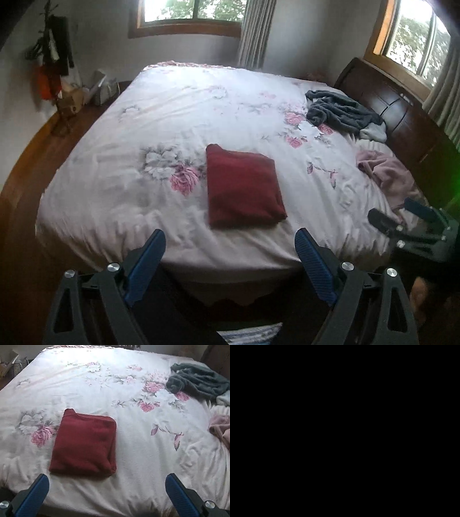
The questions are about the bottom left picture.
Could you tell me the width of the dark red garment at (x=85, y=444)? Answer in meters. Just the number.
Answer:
0.245
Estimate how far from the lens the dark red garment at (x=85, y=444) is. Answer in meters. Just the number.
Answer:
0.531
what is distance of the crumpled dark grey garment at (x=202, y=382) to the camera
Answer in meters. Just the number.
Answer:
0.846
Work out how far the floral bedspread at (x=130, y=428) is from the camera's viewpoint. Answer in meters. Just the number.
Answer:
0.653
